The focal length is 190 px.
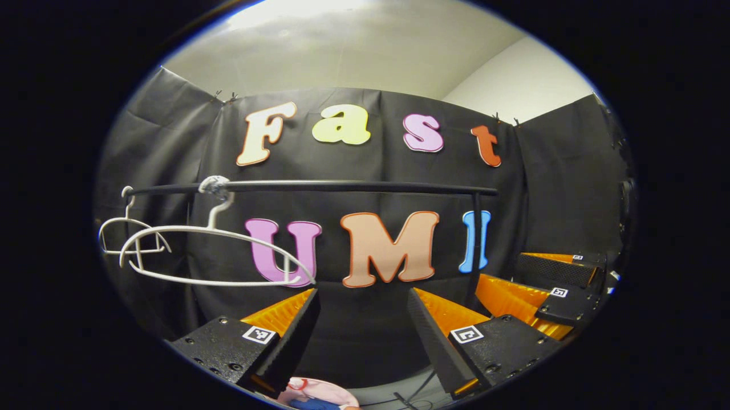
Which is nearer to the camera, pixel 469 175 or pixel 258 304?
pixel 258 304

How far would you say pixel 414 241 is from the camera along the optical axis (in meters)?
0.606

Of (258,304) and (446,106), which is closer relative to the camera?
(258,304)

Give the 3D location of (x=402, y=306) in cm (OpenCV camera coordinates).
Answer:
(14.5, 43.8, 60.3)

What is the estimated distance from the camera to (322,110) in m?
0.669

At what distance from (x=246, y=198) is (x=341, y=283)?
50.8 cm

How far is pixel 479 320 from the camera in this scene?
0.282ft

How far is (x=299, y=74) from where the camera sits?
133.4 centimetres

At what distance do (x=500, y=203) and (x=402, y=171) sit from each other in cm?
44.0

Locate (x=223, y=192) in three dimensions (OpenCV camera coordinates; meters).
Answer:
(-0.210, -0.025, 0.211)

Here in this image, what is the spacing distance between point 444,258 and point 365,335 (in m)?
0.482

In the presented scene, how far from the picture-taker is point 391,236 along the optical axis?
0.604 meters

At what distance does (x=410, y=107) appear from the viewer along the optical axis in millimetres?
714

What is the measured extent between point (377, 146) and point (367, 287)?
0.590 metres

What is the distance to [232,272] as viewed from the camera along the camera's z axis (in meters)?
0.546

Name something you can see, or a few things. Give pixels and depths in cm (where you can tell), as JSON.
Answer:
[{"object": "black rail", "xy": [342, 186], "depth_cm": 23.9}, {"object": "pink laundry hamper", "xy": [324, 392]}]

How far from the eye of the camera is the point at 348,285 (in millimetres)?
583
